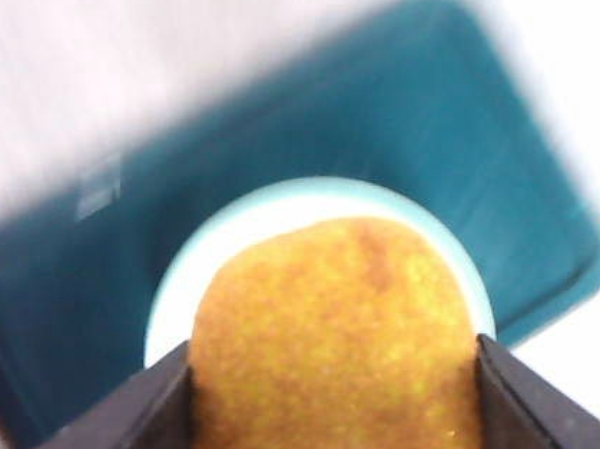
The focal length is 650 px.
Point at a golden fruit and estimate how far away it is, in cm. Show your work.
Pixel: (335, 385)
Opposite edges: (192, 381), (473, 377)
Span in pixels = sqrt((473 - 192)^2 + (381 - 377)^2) = 281 px
Physical span: about 4.8 cm
Depth = focal length * physical span / span in pixels = 650 * 4.8 / 281 = 11.1 cm
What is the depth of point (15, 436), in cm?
27.0
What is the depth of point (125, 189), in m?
0.285
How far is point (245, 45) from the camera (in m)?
0.298
